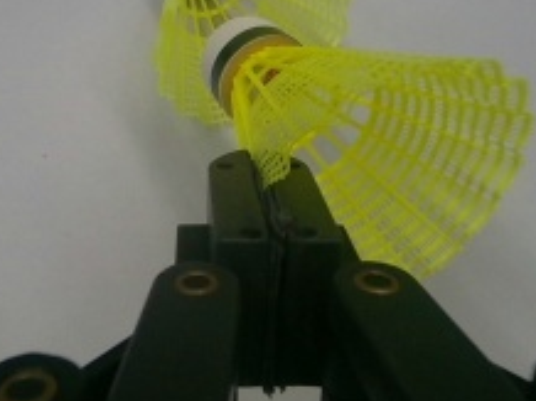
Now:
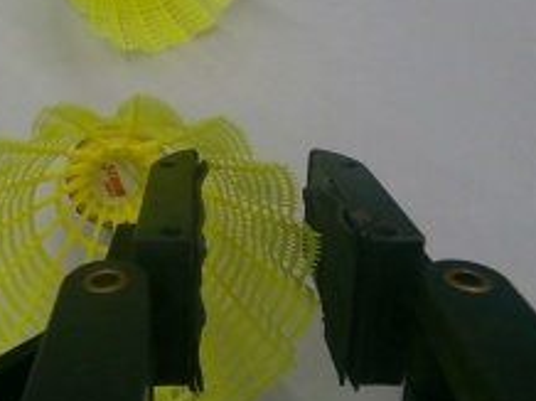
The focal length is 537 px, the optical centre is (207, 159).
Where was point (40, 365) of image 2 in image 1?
on the gripper
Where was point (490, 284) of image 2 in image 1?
on the gripper
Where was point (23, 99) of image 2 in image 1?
[121, 228]
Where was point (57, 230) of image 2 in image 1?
out of view
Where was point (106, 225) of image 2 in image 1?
out of view
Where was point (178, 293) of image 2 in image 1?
on the gripper
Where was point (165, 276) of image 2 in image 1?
on the gripper
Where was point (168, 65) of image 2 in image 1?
hidden
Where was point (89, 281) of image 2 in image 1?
on the gripper
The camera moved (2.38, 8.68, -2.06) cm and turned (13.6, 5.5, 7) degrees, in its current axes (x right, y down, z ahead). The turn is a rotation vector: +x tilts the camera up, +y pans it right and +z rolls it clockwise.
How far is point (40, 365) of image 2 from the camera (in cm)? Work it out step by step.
Match in image 1: it moves with the camera, so can't triangulate
Depth ≈ 5.6 cm
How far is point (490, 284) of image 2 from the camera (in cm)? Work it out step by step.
Match in image 1: it moves with the camera, so can't triangulate
Depth ≈ 6.9 cm
